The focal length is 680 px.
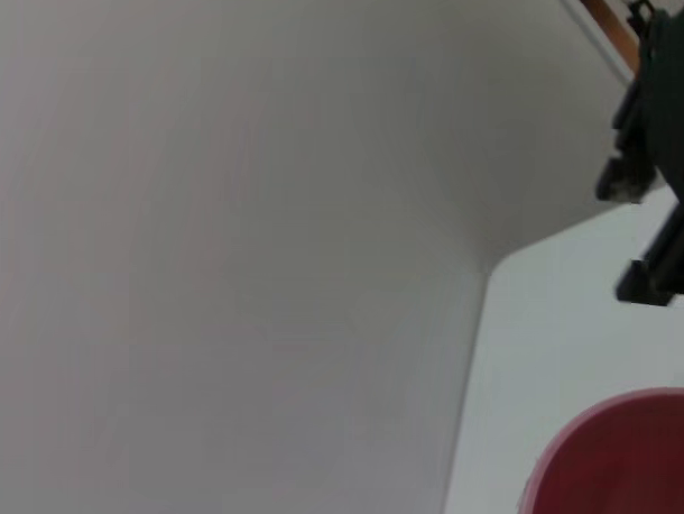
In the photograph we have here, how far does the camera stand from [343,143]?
59.3cm

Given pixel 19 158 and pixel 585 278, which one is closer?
pixel 19 158

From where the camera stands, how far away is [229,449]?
1.374 ft

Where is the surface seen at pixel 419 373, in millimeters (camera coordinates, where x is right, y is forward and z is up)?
(64, 565, -96)

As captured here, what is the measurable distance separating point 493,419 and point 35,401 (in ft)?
1.126

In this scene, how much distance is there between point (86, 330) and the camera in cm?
39.3

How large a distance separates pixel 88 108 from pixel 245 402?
0.710ft

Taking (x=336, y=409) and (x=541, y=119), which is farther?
(x=541, y=119)

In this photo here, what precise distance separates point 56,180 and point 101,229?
39mm

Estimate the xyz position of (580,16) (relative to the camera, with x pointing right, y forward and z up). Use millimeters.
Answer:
(255, 742, 258)

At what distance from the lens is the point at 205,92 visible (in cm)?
51.4

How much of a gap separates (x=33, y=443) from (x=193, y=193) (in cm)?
19.5

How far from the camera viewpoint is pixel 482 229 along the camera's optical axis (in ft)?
2.272

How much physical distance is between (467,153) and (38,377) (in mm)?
469

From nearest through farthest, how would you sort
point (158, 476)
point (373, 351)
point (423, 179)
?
1. point (158, 476)
2. point (373, 351)
3. point (423, 179)

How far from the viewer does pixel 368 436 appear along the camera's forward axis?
499 millimetres

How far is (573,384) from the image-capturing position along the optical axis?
507 mm

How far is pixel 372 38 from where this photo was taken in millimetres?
651

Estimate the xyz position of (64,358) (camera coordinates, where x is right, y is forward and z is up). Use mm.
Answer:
(-153, 380, -56)

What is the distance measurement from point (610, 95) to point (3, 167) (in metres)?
0.598

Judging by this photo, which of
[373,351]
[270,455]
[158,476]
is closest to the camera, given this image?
[158,476]

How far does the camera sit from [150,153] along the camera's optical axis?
0.465 metres

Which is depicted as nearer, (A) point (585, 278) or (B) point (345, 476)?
(B) point (345, 476)
